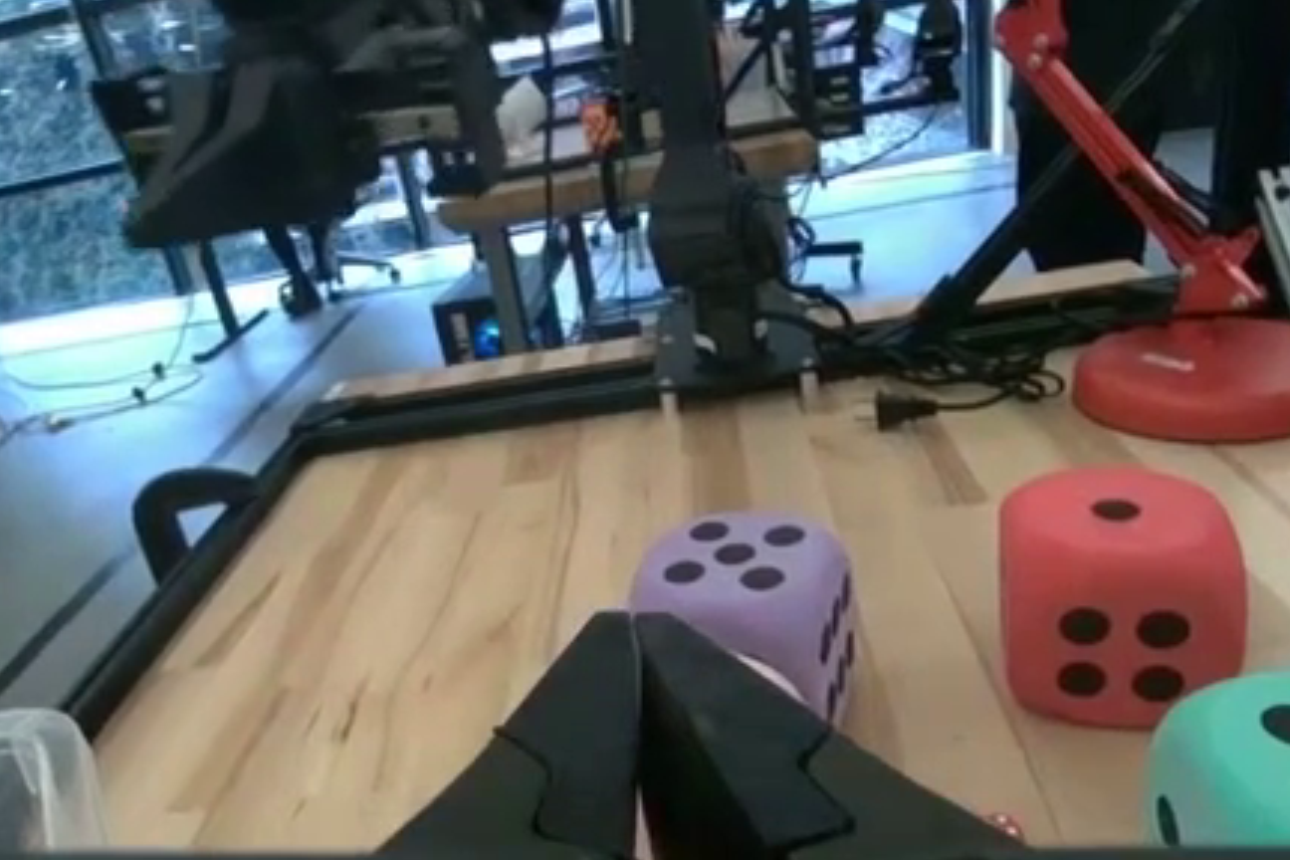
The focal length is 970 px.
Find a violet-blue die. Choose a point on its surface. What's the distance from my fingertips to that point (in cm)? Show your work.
Where the fingertips would meet: pixel (641, 653), depth ≈ 11.0 cm
Violet-blue die: pixel (748, 574), depth ≈ 38.5 cm
Ahead = object depth − fingertip depth = 38.5 − 11.0 = 27.5 cm
Right of the fingertips ≈ 6.8 cm
Down from the fingertips ≈ 1.7 cm
Straight-line distance = √(ahead² + right² + down²) = √(27.5² + 6.8² + 1.7²) = 28.4 cm
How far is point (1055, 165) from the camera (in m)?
0.660
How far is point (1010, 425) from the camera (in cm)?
62.6
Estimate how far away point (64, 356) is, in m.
5.194
